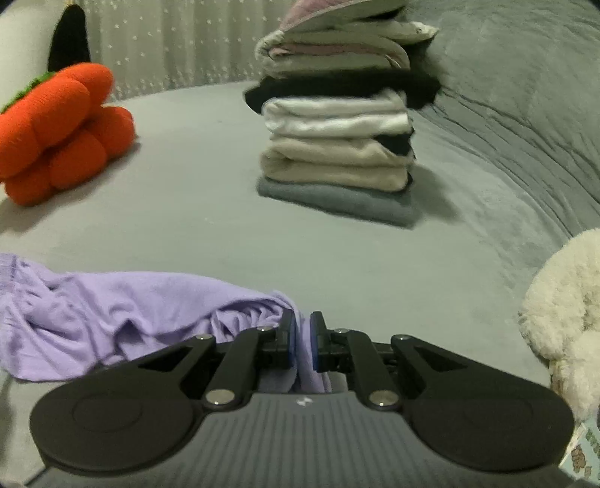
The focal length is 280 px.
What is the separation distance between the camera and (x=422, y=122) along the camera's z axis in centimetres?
62.4

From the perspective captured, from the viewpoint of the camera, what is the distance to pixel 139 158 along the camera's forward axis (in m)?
0.46

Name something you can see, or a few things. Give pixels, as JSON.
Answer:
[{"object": "white fluffy toy", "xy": [566, 312]}, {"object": "orange plush toy", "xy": [63, 131]}]

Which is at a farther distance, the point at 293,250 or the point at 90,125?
the point at 90,125

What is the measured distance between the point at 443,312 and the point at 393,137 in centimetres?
18.2

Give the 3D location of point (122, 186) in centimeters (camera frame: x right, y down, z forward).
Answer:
(-29.2, -10.3, 37.6)

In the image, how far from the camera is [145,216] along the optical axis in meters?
0.31

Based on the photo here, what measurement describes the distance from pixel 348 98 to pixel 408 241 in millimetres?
169

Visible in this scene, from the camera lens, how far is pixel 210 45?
1.61 m

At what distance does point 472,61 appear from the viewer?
513mm

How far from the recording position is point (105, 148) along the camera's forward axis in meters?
0.41

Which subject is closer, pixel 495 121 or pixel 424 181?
pixel 424 181

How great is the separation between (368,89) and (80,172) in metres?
0.48

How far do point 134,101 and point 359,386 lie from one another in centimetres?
142.1

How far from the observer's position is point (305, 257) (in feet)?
0.88

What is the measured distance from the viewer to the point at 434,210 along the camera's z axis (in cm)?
33.1

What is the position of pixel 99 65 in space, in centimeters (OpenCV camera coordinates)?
(-38.9, -35.4, 33.8)

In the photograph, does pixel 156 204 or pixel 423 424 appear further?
pixel 156 204
